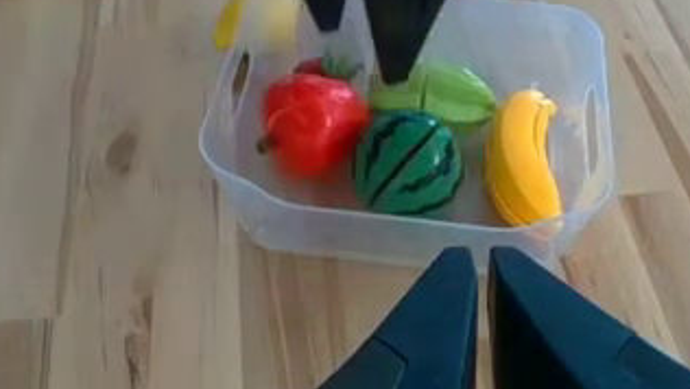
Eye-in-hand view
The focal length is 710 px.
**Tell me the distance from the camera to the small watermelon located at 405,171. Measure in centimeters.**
37.9

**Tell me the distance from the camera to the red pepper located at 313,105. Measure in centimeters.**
38.5

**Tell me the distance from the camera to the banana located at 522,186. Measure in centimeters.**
38.6

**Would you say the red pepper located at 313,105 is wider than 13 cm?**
No.

